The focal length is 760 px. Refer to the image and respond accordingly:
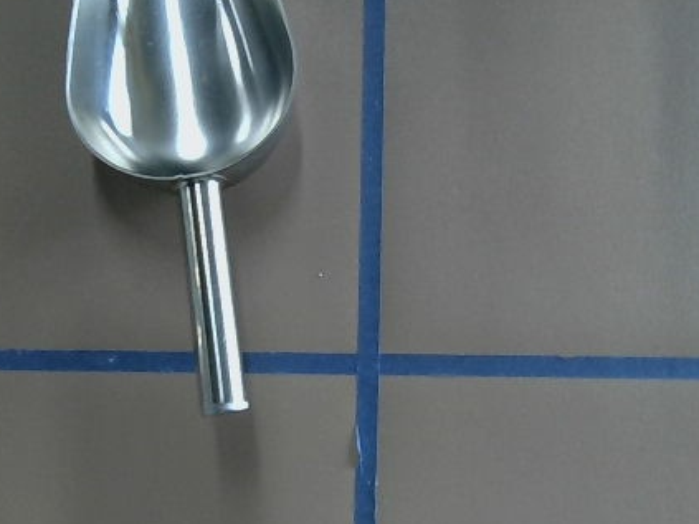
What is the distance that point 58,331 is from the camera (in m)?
0.348

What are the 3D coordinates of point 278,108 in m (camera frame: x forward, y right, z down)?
(0.327, -0.030, -0.065)

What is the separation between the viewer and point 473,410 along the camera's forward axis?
0.347 meters

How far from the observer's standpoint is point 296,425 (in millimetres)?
345

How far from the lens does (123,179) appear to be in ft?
1.168

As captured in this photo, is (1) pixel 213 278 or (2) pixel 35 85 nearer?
(1) pixel 213 278

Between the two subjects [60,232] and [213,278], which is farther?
[60,232]

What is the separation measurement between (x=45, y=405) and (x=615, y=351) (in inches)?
10.33

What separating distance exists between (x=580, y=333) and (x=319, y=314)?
119mm

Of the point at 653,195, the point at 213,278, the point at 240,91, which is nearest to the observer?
the point at 213,278

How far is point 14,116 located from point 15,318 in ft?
0.311

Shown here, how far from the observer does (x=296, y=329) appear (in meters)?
0.350

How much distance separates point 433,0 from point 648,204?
0.449 ft

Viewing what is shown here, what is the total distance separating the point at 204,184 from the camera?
31.2 cm

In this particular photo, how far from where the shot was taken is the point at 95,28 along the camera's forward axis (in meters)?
0.335

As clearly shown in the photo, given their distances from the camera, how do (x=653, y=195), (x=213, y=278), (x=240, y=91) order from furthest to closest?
1. (x=653, y=195)
2. (x=240, y=91)
3. (x=213, y=278)

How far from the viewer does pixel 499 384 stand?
1.144ft

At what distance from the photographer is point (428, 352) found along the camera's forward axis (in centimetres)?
35.0

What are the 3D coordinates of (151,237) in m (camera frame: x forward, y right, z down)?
(0.353, -0.092, -0.011)

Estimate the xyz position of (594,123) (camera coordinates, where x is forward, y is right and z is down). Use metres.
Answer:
(0.361, 0.113, -0.064)

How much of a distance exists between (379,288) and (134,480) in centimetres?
14.3

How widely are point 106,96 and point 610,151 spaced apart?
228 mm
